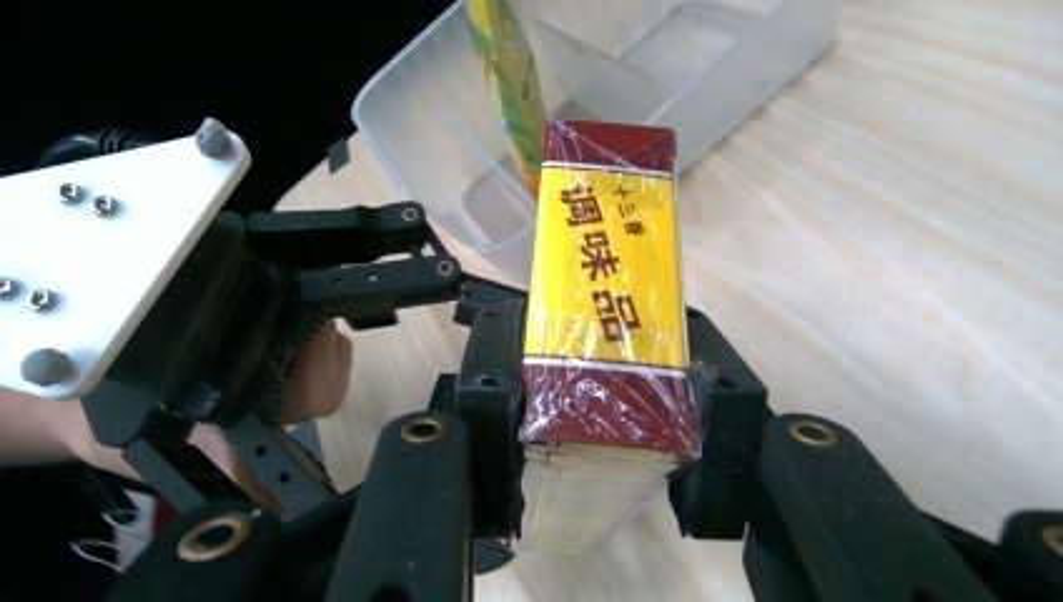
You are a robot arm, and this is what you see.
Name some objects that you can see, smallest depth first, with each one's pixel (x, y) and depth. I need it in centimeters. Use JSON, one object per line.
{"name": "yellow green packet", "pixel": [502, 46], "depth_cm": 20.6}
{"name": "clear plastic container", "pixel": [698, 68], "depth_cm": 32.5}

